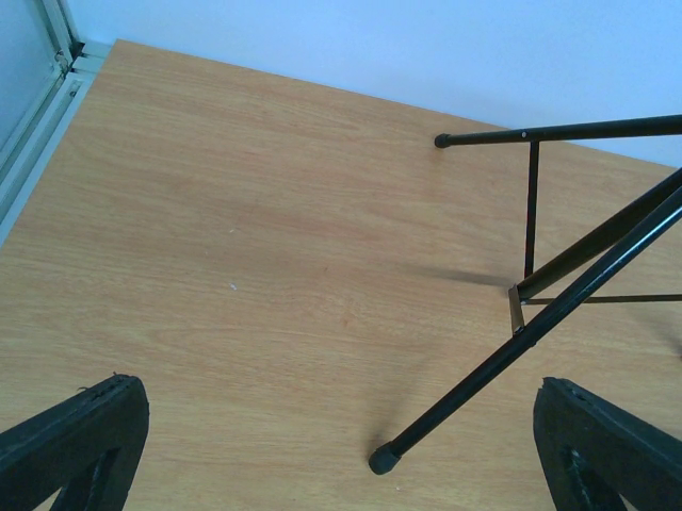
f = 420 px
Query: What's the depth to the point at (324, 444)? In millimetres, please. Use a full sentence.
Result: From the lens, the point at (324, 444) is about 339 millimeters away.
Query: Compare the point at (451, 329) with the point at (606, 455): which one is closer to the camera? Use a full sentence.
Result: Comparing how far the point at (451, 329) and the point at (606, 455) are from the camera, the nearer is the point at (606, 455).
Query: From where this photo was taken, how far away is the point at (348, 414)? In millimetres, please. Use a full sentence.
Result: The z-distance from the camera to the point at (348, 414) is 354 millimeters.
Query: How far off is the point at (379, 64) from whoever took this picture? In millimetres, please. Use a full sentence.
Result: From the look of it, the point at (379, 64) is 519 millimeters from the camera.
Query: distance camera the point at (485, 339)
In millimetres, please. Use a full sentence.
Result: The point at (485, 339) is at a depth of 419 millimeters.
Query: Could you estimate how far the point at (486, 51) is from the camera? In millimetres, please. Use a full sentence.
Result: The point at (486, 51) sits 495 millimeters from the camera.
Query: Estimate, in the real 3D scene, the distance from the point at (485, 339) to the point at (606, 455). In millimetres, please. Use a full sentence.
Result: A string stretched from the point at (485, 339) to the point at (606, 455) would measure 370 millimeters.
